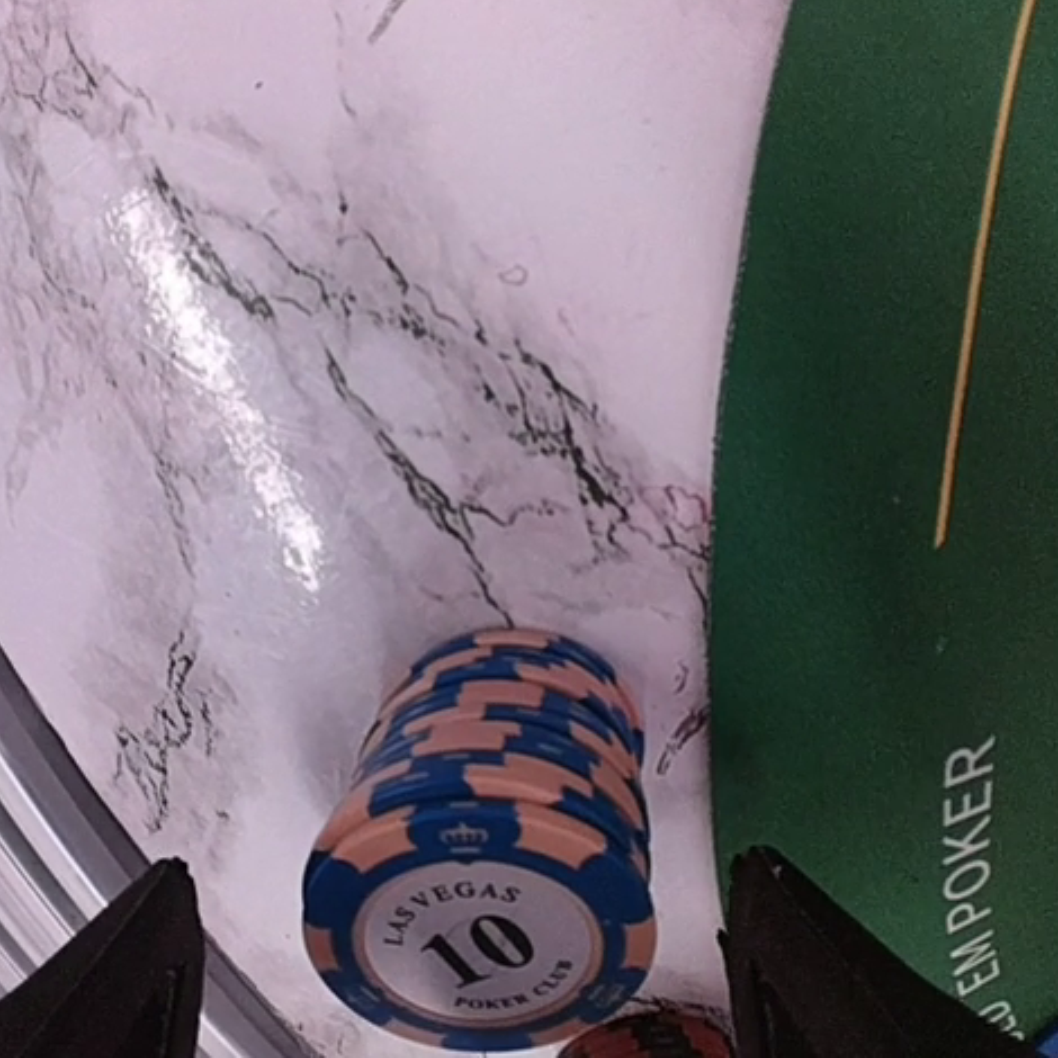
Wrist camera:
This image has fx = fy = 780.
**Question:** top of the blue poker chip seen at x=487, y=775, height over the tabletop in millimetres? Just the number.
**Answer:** 41

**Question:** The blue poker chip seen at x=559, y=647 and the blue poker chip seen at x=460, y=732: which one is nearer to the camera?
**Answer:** blue poker chip seen at x=460, y=732

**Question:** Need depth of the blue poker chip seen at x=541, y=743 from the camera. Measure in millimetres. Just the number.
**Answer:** 83

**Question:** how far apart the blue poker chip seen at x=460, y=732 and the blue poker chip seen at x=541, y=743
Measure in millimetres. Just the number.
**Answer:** 9

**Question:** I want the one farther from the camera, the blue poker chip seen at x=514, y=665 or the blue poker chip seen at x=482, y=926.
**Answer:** blue poker chip seen at x=514, y=665

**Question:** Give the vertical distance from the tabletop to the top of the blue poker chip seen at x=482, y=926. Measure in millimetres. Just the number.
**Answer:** 44

